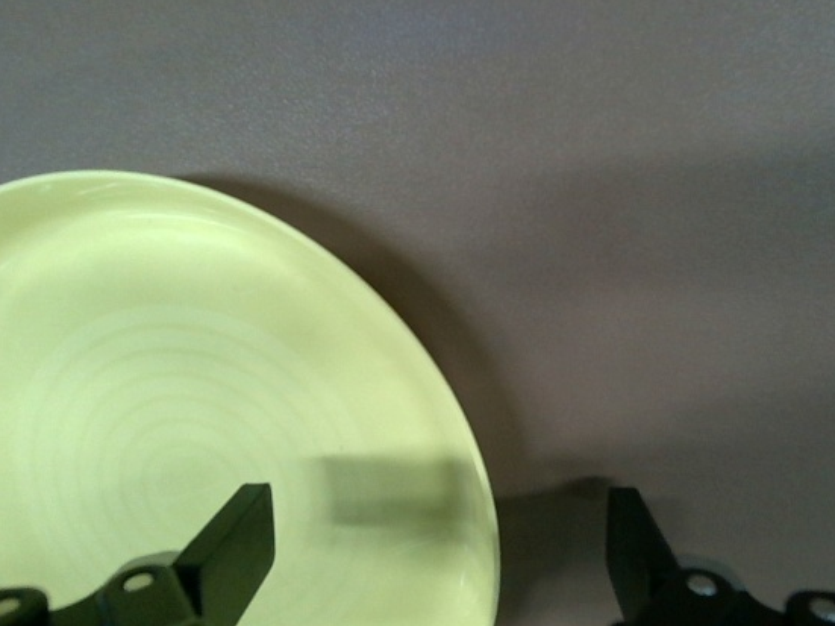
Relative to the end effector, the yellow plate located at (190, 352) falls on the left.
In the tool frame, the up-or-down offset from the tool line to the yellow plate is 44mm up.
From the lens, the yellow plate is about 154mm away.
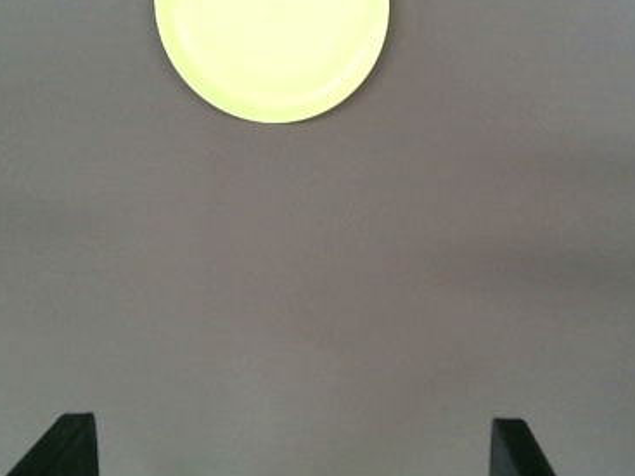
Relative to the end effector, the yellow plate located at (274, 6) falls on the left.
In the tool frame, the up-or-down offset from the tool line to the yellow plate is 165mm up.
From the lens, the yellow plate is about 541mm away.
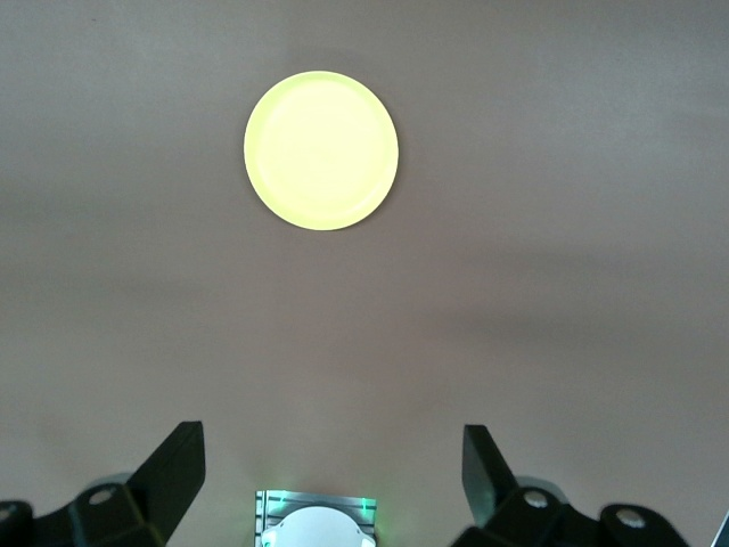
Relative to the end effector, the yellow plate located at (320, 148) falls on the left.
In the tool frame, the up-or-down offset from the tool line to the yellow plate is 170mm up.
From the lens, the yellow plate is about 540mm away.
